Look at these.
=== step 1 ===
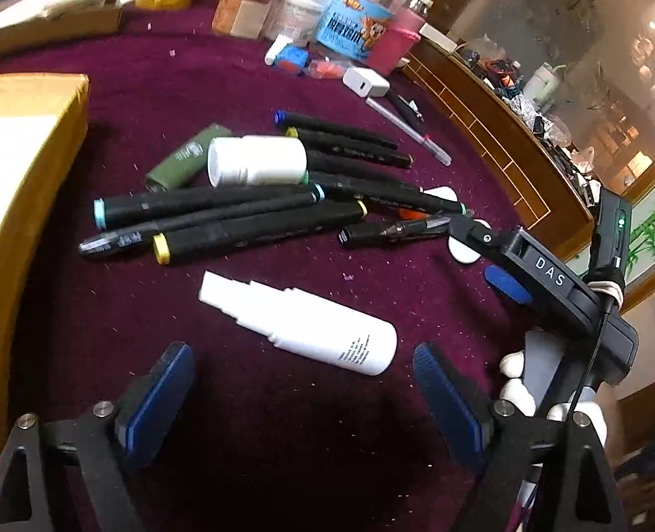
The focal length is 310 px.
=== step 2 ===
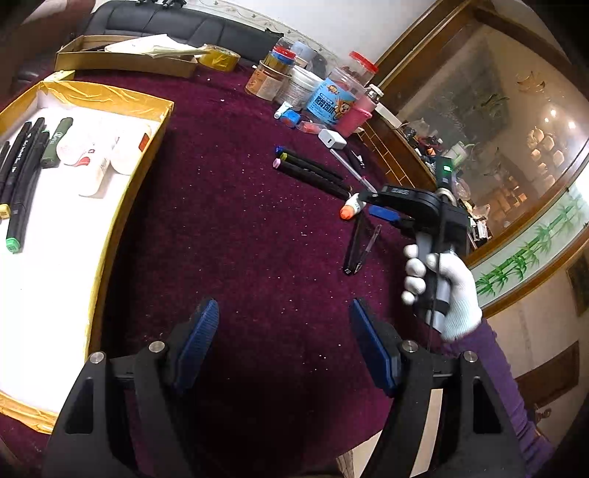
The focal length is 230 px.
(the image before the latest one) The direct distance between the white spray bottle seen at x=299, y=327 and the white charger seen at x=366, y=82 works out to 0.371 m.
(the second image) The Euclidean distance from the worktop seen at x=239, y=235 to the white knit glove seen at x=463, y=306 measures 0.260 m.
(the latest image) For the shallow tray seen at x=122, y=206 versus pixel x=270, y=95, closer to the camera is the shallow tray seen at x=122, y=206.
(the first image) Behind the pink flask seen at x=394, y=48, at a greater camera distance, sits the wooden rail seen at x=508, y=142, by 0.420 m.
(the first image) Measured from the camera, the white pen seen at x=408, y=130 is 0.382 m away.
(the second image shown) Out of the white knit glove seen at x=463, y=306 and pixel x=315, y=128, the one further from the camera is pixel x=315, y=128.
